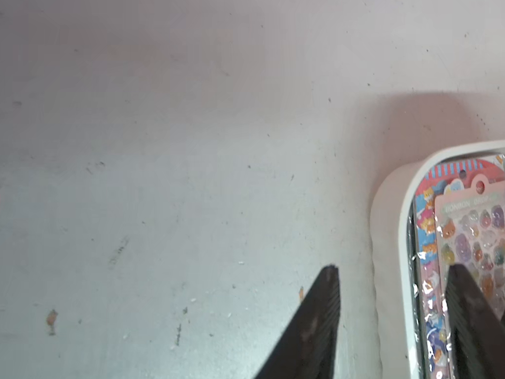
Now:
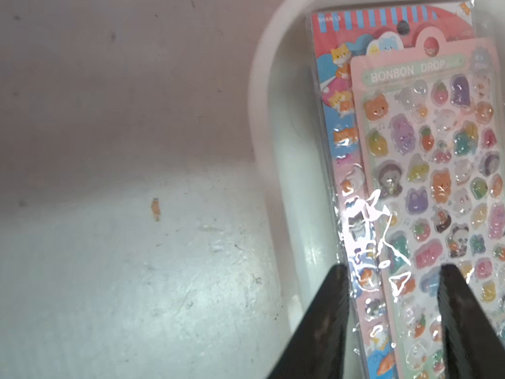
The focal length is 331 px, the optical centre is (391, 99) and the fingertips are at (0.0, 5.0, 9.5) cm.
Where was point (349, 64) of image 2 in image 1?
[434, 200]
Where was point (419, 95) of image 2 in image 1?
[473, 221]
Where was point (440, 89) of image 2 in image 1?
[485, 216]
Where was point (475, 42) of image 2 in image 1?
out of view
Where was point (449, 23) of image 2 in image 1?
[490, 170]
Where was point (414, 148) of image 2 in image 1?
[469, 259]
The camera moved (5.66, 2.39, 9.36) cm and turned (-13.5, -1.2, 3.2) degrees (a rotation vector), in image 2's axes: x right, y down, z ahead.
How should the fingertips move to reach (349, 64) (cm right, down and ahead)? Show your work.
In image 1: (434, 200)
Lens distortion: small
With the camera's turn undone = (434, 200) rotated by (13.5, 1.2, -3.2) degrees = (442, 117)
Parallax in x = 442 - 349 = 93 px
Pixels from centre = 442 - 391 = 51 px
Depth = (focal length × move right - pixels from centre × move ahead) / parallax = (331 × 5.66 - 51 × 9.36) / 93 = (1873.46 - 477.36) / 93 = 1396.1 / 93 = 15.0 cm
Right of the camera = (x - centre x) × depth / focal length = (349 - 391) × 15.0 / 331 = -1.9 cm
Down from the camera = (y - centre y) × depth / focal length = (64 - 99) × 15.0 / 331 = -1.6 cm
Offset = (right, down, depth) - fingertips = (-1.9, -1.6, 15.0) - (0.0, 5.0, 9.5) = (-1.9, -6.6, 5.5) cm
If I closed now, would that point be between the fingertips? no
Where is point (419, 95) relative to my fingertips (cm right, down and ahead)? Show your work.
In image 1: (473, 221)
Lens distortion: small
With the camera's turn undone = (473, 221) rotated by (13.5, 1.2, -3.2) degrees = (480, 134)
Parallax in x = 480 - 419 = 61 px
Pixels from centre = 480 - 391 = 89 px
Depth = (focal length × move right - pixels from centre × move ahead) / parallax = (331 × 5.66 - 89 × 9.36) / 61 = (1873.46 - 833.04) / 61 = 1040.42 / 61 = 17.1 cm
Right of the camera = (x - centre x) × depth / focal length = (419 - 391) × 17.1 / 331 = 1.4 cm
Down from the camera = (y - centre y) × depth / focal length = (95 - 99) × 17.1 / 331 = -0.2 cm
Offset = (right, down, depth) - fingertips = (1.4, -0.2, 17.1) - (0.0, 5.0, 9.5) = (1.4, -5.2, 7.6) cm
If I closed now, would that point be between the fingertips? no
